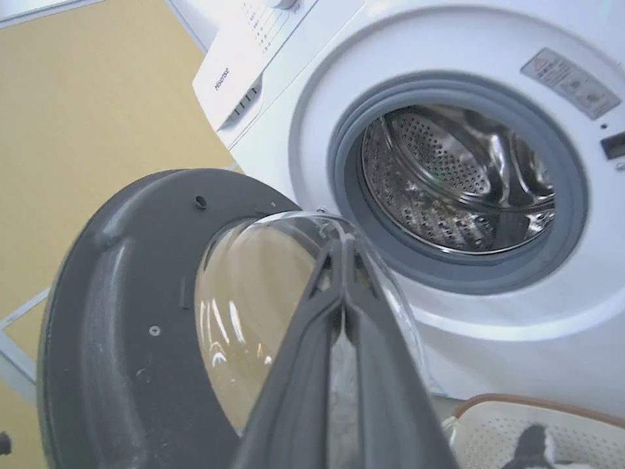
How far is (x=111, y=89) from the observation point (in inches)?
41.38

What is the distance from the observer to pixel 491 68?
0.960 feet

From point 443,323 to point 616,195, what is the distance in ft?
1.119

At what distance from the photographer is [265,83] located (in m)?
0.473

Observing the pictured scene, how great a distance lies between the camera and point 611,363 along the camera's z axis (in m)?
0.392

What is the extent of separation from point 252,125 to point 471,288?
440 millimetres

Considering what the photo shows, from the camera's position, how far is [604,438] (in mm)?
386

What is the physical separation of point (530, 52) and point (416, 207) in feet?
0.917

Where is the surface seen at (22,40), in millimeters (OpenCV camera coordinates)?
(-860, -574, 960)

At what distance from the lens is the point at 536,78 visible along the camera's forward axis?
275 mm

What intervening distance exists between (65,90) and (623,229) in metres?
1.360

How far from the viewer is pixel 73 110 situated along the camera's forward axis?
39.88 inches

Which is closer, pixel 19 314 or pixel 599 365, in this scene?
pixel 599 365

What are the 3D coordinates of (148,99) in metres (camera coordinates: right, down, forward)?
(-0.539, -0.448, 1.087)

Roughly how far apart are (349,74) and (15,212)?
106.5 cm

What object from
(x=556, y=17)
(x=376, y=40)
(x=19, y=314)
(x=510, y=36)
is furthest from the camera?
(x=19, y=314)

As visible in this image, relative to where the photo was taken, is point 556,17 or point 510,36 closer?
point 556,17

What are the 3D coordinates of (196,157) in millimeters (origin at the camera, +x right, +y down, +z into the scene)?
(-396, -263, 1127)

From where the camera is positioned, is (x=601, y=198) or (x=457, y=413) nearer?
(x=601, y=198)

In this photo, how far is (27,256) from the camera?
958 mm

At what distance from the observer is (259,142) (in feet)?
1.803

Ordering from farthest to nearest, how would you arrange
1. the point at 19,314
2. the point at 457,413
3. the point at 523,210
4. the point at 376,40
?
the point at 19,314 > the point at 457,413 > the point at 523,210 > the point at 376,40

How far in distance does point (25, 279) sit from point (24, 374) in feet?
0.886
